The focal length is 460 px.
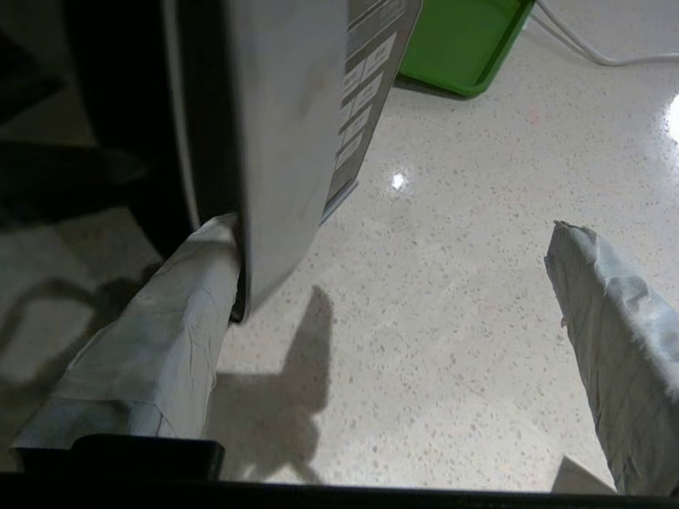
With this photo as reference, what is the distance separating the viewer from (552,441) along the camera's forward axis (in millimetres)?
278

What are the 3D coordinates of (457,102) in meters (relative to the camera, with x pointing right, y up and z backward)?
(0.104, 0.136, -0.404)

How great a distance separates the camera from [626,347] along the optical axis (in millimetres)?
85

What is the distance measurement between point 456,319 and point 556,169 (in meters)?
0.181

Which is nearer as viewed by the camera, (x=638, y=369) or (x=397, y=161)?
(x=638, y=369)

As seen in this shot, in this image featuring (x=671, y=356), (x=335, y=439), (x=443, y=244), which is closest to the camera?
(x=671, y=356)

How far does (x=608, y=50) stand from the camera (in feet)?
1.579

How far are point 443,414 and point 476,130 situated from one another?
9.51 inches

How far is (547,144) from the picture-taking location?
15.77 inches

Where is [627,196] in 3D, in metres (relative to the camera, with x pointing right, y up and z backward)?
(0.250, 0.051, -0.389)

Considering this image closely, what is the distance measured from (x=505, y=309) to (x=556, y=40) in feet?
1.087

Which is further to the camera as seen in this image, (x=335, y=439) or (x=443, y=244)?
(x=443, y=244)

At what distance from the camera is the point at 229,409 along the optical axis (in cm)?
25.5

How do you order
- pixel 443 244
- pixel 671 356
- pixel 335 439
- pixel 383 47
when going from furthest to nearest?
pixel 443 244, pixel 335 439, pixel 383 47, pixel 671 356

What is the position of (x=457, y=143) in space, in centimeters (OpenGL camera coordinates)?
(9.9, 9.3, -38.1)

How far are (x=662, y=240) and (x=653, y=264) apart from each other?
0.030 metres

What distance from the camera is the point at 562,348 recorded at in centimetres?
30.9

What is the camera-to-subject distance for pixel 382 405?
0.885 feet

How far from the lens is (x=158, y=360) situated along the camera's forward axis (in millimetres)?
78

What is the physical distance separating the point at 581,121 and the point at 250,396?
0.383 m

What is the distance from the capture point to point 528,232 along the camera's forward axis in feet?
1.149

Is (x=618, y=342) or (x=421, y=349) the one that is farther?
(x=421, y=349)

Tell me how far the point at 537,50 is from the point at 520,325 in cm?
31.0
